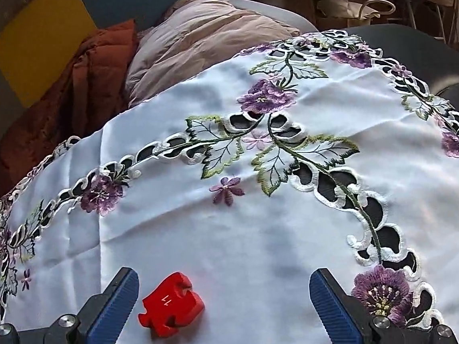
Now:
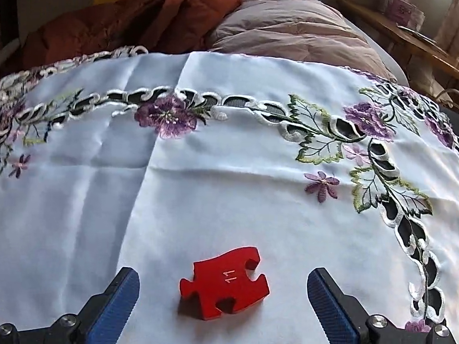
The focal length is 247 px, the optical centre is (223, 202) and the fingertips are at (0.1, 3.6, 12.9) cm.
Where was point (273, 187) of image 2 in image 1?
[188, 213]
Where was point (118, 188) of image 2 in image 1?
[89, 267]
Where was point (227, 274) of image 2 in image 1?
[164, 299]
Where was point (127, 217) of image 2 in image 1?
[100, 286]
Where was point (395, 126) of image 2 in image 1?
[295, 84]
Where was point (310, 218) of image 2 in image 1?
[224, 224]
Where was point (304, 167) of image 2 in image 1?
[210, 182]
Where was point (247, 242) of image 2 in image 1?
[175, 269]
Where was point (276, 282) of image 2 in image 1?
[211, 292]
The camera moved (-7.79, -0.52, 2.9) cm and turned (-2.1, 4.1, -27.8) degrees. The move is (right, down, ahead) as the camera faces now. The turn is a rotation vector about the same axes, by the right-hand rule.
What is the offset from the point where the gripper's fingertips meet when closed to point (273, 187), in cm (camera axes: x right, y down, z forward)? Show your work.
Same point in image 1: (188, 213)
Lens distortion: small
With the camera's turn undone = (188, 213) rotated by (2.1, -4.1, 27.8) degrees = (171, 182)
Shift in x = 171 - 273 = -102 px
Pixels from centre = 171 - 223 = -52 px
Depth = (focal length * move right - pixels from centre * move ahead) / shift = (247 * (-7.79) - (-52) * 2.9) / (-102) = (-1924.13 - (-150.8)) / (-102) = -1773.33 / (-102) = 17.4 cm
Right of the camera = (x - centre x) * depth / focal length = (273 - 223) * 17.4 / 247 = 3.5 cm
Down from the camera = (y - centre y) * depth / focal length = (187 - 202) * 17.4 / 247 = -1.1 cm
From the fingertips = (right, down, depth) - fingertips = (3.5, -1.1, 17.4) - (0.1, 3.6, 12.9) = (3.4, -4.7, 4.5) cm
Would the fingertips close on that exact spot? no
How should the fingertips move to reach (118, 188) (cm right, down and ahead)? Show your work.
Same point in image 1: (89, 267)
Lens distortion: too large to triangulate
Estimated depth ≈ 16.3 cm
Right of the camera ≈ -7.5 cm
Down from the camera ≈ -1.0 cm
From the fingertips = (right, down, depth) - fingertips = (-7.5, -1.0, 16.3) - (0.1, 3.6, 12.9) = (-7.6, -4.6, 3.4) cm
Would the fingertips close on that exact spot? no
